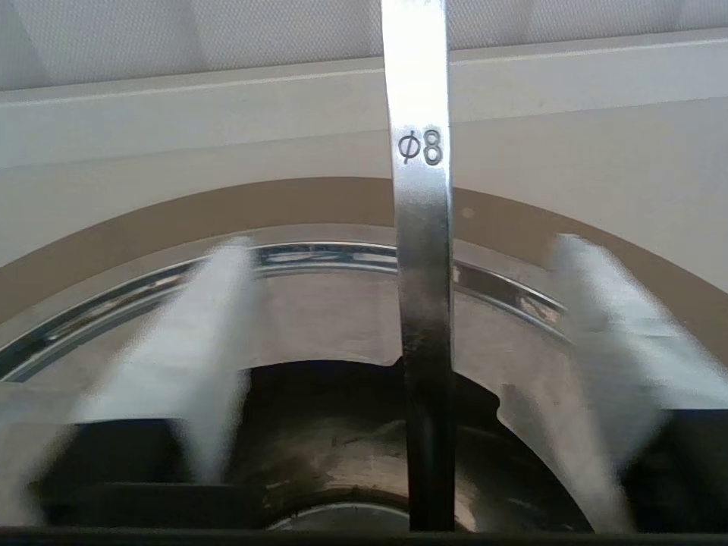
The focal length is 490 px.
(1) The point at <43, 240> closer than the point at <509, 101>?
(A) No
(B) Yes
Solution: B
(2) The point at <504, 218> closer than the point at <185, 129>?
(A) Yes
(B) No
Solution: A
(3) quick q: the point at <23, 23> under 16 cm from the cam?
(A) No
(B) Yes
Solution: A
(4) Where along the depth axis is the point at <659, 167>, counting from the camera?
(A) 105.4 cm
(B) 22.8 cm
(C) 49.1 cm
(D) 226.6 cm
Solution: B
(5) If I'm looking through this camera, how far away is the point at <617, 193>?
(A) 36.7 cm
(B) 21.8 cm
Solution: B
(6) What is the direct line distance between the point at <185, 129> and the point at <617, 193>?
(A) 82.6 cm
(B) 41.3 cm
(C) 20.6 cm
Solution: C
